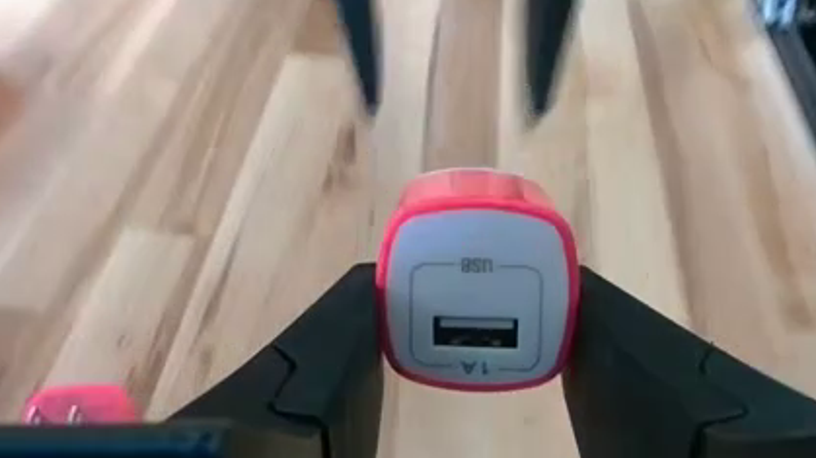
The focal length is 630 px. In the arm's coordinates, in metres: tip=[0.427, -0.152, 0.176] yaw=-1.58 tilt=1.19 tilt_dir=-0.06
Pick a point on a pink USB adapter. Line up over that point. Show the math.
Pink USB adapter: pixel (478, 281)
Going straight down, the gripper lands at: (461, 302)
Offset right in the image ≈ -0.001 m
Offset up in the image ≈ -0.010 m (measured parallel to the ground, though from here the point appears above the landing spot)
Image right, in the arm's axes = (cos(yaw), sin(yaw)) = (cos(-1.58), sin(-1.58)) = (-0.009, -1.000)
Image up, in the arm's axes = (-sin(yaw), cos(yaw)) = (1.000, -0.009)
Move = offset right × image right + offset up × image up = -0.001 × (-0.009, -1.000) + (-0.010) × (1.000, -0.009) = (-0.010, 0.001) m
Goal = tip + move = (0.427, -0.152) + (-0.010, 0.001) = (0.417, -0.151) m
Distance to move = √((-0.010)² + 0.001²) = 0.010 m
Lined up to begin with (within 0.02 m)? 0.010 < 0.02, so yes
